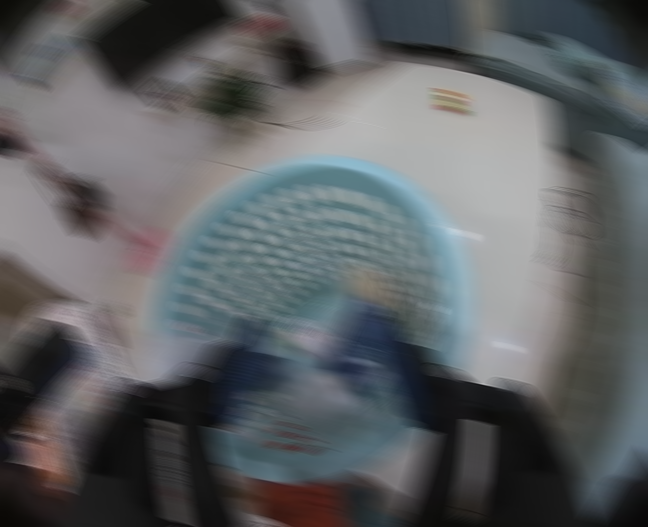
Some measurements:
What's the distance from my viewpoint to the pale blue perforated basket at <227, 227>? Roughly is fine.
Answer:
roughly 253 mm
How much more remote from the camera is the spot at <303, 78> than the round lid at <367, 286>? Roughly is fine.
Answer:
roughly 1482 mm
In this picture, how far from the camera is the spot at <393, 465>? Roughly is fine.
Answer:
roughly 264 mm
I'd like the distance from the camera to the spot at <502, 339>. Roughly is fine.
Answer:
roughly 290 mm
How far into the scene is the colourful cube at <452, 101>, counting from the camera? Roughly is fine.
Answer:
roughly 533 mm
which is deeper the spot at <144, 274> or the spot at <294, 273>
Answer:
the spot at <144, 274>
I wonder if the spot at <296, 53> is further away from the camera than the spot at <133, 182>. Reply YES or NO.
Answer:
YES
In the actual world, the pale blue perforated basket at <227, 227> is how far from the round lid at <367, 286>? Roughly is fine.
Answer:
roughly 178 mm
